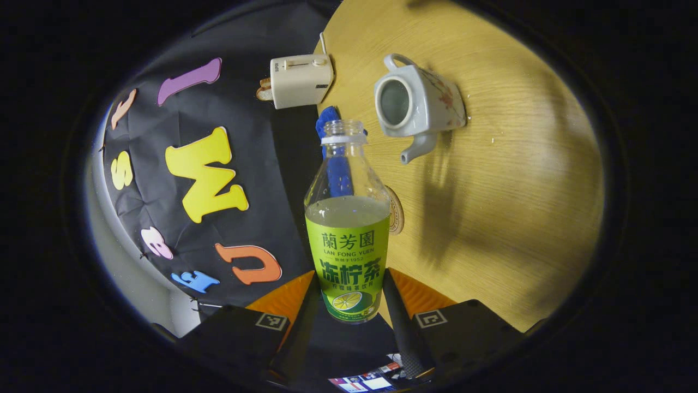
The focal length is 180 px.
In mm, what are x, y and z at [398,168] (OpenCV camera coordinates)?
(73, -52, 241)

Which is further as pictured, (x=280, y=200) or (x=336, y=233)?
(x=280, y=200)

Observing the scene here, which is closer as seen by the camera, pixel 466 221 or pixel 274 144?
pixel 466 221

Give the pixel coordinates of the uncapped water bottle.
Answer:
(347, 240)

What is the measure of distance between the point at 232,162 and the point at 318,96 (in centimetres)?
36.3

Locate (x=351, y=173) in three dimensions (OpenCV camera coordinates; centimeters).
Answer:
(0.2, -1.7, 9.8)

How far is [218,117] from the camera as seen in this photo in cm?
40.0

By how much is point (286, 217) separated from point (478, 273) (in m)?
0.604

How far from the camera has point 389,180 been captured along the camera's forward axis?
27.0cm

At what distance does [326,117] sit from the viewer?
39.6 centimetres

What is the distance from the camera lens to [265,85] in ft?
1.059

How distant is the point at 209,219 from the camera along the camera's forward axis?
0.528m

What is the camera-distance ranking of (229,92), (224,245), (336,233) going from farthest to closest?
(224,245) > (229,92) > (336,233)

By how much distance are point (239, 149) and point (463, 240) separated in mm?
622

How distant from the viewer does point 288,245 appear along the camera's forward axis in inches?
25.79

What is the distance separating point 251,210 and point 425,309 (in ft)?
2.071

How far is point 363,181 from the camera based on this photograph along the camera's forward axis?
9.8 centimetres

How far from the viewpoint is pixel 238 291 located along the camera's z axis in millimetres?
668
